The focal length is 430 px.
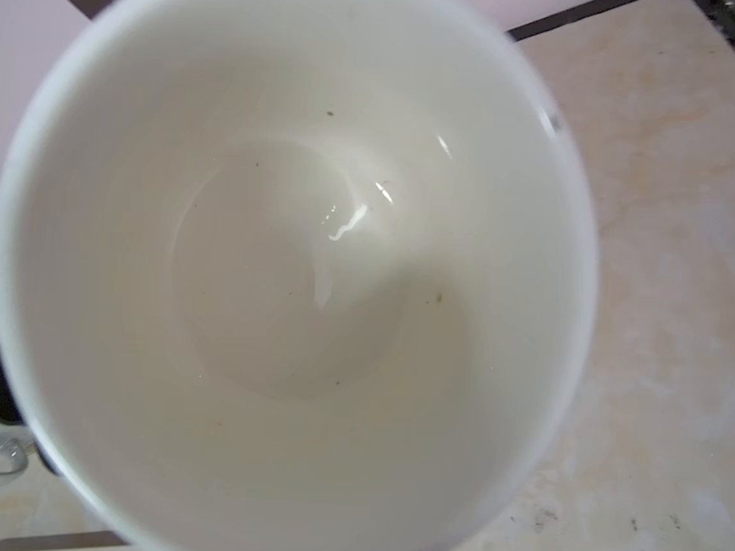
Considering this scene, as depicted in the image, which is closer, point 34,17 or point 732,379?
point 732,379

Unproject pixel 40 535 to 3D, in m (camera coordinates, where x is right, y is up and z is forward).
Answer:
(-0.299, -0.222, 0.361)

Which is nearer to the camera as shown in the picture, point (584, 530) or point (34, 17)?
point (584, 530)

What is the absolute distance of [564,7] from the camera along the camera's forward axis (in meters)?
0.504

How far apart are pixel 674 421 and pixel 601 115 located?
0.815 feet

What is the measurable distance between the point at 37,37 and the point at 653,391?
0.641 metres

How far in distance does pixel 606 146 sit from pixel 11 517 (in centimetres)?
63.2

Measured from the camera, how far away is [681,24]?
0.441m

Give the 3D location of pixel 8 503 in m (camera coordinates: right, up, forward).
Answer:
(-0.350, -0.209, 0.381)

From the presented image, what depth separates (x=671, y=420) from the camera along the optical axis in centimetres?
31.4

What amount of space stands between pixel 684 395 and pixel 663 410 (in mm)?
17

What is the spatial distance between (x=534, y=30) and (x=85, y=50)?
1.787 feet

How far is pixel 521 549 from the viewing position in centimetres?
29.9

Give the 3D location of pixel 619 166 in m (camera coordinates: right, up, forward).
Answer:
(0.208, 0.086, 0.395)

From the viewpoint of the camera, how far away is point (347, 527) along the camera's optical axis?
6.4cm

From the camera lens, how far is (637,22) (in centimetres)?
45.3

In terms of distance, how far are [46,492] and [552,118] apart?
505 mm

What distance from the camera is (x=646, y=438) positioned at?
1.024ft

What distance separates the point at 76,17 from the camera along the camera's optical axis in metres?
0.417

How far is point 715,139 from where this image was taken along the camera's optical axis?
0.387m
